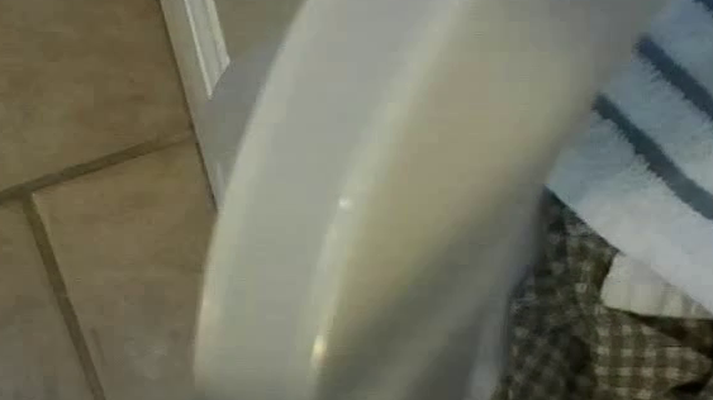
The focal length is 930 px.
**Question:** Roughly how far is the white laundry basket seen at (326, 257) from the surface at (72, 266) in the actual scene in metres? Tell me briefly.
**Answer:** Estimated: 0.652 m.

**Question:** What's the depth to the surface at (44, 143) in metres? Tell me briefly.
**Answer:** 0.680 m.

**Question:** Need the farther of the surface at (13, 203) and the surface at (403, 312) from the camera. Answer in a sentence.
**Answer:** The surface at (13, 203) is further.

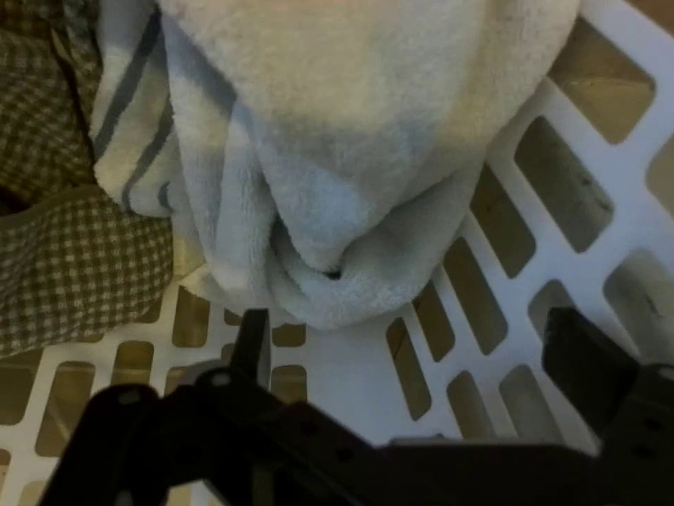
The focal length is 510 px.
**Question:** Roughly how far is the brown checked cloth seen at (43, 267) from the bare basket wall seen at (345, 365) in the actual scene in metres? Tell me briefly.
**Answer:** Estimated: 0.166 m.

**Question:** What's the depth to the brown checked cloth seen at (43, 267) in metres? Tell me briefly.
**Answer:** 0.262 m.

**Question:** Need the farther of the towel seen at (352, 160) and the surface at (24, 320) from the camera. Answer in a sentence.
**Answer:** The surface at (24, 320) is further.

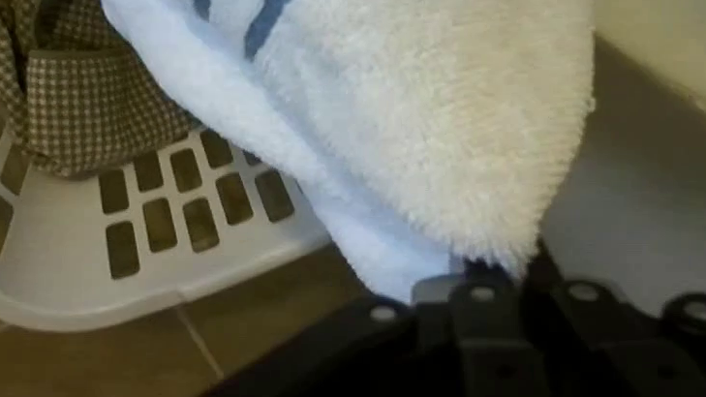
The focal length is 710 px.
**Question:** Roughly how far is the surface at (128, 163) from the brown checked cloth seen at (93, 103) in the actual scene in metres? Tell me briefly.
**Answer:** Estimated: 0.065 m.

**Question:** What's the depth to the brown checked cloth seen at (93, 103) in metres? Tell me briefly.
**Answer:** 0.597 m.

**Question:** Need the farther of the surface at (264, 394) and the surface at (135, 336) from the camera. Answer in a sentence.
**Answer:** The surface at (135, 336) is further.

